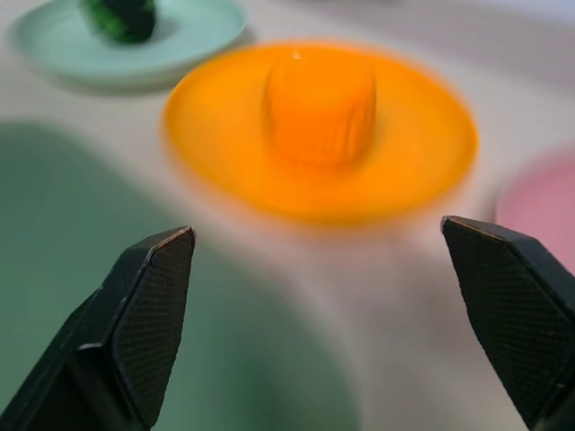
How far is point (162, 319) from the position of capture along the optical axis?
74mm

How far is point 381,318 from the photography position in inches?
5.90

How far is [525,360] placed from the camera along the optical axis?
0.222ft

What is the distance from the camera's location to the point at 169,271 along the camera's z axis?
8.0 centimetres

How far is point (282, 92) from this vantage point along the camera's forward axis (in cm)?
20.8

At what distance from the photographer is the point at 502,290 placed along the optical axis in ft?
0.243

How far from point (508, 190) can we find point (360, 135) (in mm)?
86

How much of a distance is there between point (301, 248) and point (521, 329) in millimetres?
116

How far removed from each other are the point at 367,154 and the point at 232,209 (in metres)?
0.092

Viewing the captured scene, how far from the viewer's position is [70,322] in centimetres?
5.9

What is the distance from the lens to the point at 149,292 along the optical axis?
69 mm

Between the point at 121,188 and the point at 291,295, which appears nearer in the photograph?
the point at 291,295

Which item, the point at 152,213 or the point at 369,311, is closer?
the point at 369,311

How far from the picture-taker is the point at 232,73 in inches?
11.14

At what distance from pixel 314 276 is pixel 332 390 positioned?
0.172 feet

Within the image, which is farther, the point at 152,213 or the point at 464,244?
the point at 152,213

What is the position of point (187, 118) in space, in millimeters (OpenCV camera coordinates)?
(-65, -65, 240)

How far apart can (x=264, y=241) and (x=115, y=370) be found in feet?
0.407

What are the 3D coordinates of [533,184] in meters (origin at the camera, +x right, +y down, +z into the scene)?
(0.140, -0.017, 0.196)

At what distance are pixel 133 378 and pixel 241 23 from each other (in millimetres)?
353

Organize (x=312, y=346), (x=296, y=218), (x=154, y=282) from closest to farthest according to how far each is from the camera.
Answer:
(x=154, y=282)
(x=312, y=346)
(x=296, y=218)

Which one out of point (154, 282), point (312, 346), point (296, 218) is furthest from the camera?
point (296, 218)

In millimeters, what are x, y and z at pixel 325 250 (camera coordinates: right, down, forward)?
(21, 18, 177)
